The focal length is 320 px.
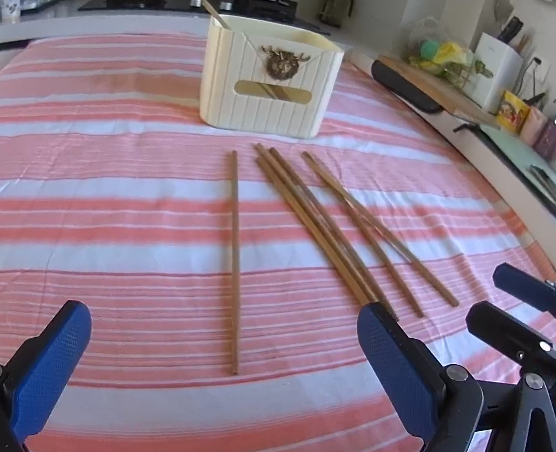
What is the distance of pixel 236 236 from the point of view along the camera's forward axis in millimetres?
258

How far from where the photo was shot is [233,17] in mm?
383

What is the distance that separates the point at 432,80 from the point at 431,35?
0.316m

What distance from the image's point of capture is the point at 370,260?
28.6 cm

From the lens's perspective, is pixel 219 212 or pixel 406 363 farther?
pixel 219 212

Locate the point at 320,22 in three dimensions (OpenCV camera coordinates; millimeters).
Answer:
(222, -877, 1199)

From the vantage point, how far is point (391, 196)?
0.379m

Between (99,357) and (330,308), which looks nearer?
(99,357)

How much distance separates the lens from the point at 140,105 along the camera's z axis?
0.367m

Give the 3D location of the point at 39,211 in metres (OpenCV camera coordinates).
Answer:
(-0.195, -0.011, 0.212)

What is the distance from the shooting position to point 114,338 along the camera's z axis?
0.550ft

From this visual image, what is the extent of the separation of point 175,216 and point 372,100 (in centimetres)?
54.3

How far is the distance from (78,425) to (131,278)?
4.25 inches

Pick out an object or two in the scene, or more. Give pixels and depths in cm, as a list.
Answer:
- cream ribbed plastic utensil holder [271, 87]: 35.5 cm
- pink-and-white striped tablecloth [68, 180]: 24.5 cm

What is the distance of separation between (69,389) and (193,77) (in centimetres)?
48.3

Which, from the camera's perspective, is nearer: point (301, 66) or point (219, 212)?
point (219, 212)

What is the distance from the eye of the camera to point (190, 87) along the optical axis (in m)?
0.444

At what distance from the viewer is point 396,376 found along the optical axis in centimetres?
8.5
